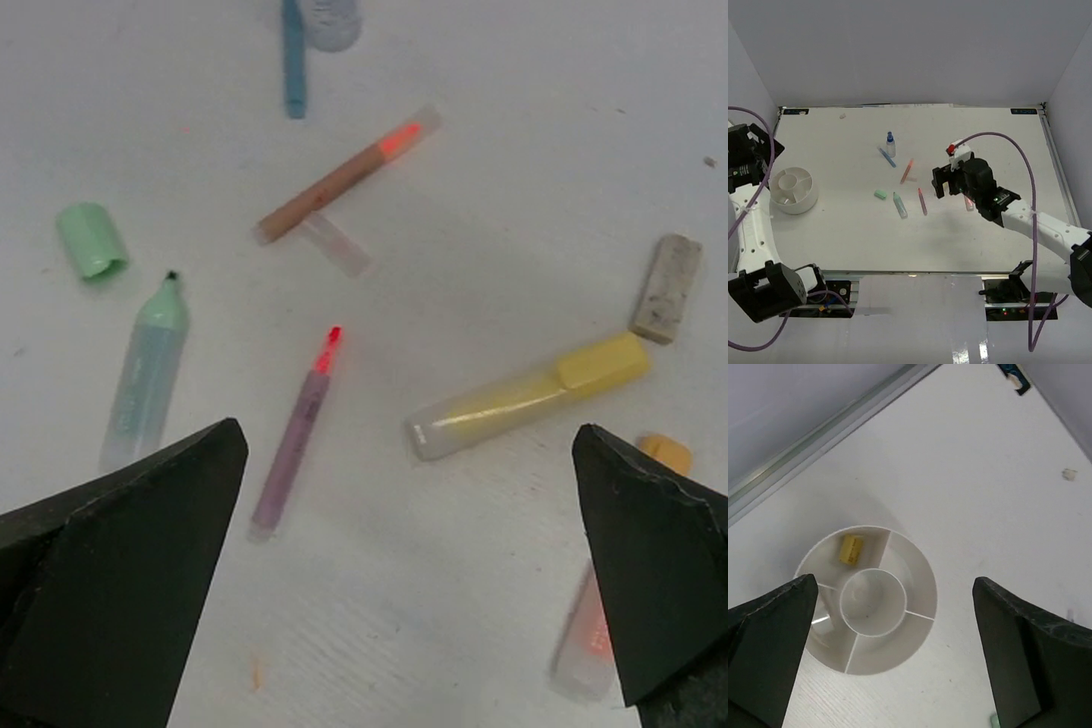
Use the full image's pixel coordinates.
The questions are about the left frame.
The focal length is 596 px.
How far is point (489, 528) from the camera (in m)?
0.277
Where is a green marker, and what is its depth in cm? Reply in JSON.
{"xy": [146, 372], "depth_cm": 28.5}
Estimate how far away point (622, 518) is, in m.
0.117
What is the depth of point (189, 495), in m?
0.119
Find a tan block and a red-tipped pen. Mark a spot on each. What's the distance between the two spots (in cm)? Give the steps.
Tan block: at (666, 286), depth ≈ 29.3 cm
Red-tipped pen: at (296, 433), depth ≈ 28.1 cm
Offset in the image plane ≈ 19.4 cm
Depth offset = 29.3 - 28.1 = 1.2 cm
Straight-line distance = √(offset in the image plane² + depth offset²) = √(19.4² + 1.2²) = 19.4 cm
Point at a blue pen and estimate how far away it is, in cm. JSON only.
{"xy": [293, 59], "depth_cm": 33.1}
